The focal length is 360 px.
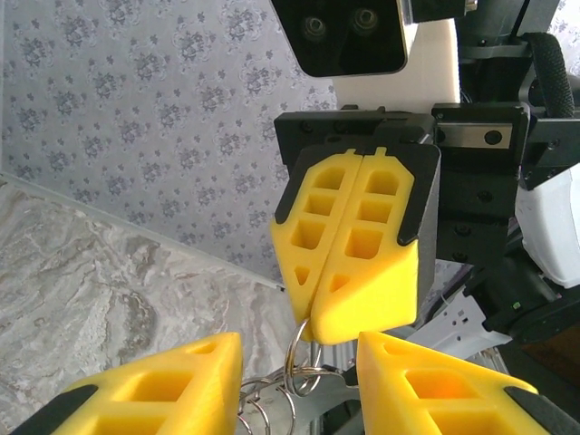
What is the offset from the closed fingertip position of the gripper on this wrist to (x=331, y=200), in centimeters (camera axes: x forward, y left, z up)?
(3.1, -1.1, 4.1)

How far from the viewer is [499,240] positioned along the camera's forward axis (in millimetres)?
148

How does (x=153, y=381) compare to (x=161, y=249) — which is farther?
(x=161, y=249)

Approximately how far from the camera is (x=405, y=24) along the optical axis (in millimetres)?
113

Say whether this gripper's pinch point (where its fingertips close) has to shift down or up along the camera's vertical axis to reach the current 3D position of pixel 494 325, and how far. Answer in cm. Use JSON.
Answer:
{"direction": "down", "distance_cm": 8.6}

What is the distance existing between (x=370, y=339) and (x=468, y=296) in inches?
15.78

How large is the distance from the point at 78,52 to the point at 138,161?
20.5 cm

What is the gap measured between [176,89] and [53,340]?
43.0 cm

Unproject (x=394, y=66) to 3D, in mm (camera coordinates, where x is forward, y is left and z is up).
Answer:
(123, -35, 52)

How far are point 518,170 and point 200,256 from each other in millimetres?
704

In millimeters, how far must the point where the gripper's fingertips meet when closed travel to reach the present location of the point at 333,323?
16

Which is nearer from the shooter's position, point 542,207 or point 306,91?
point 542,207

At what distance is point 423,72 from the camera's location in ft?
0.450

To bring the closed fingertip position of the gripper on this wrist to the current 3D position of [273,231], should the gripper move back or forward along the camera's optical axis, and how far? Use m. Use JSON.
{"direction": "forward", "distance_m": 0.030}

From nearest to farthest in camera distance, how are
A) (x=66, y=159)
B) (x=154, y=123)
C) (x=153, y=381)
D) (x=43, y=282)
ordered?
1. (x=153, y=381)
2. (x=43, y=282)
3. (x=154, y=123)
4. (x=66, y=159)

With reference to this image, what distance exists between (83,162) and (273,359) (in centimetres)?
52.8

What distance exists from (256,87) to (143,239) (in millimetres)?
362

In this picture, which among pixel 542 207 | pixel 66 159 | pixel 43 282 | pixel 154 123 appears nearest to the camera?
pixel 542 207

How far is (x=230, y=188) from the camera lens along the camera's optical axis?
718mm

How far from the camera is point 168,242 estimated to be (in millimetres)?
758

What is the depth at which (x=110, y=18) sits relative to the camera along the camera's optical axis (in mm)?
548

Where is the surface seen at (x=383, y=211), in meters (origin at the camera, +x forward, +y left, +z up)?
(0.116, -0.029, 0.002)

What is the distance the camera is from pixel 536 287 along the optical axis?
0.376 metres

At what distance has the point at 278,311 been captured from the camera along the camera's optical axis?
0.726 m

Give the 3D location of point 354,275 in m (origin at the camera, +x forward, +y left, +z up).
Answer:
(0.104, -0.018, -0.017)

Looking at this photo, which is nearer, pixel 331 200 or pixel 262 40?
pixel 331 200

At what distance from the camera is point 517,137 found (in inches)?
5.20
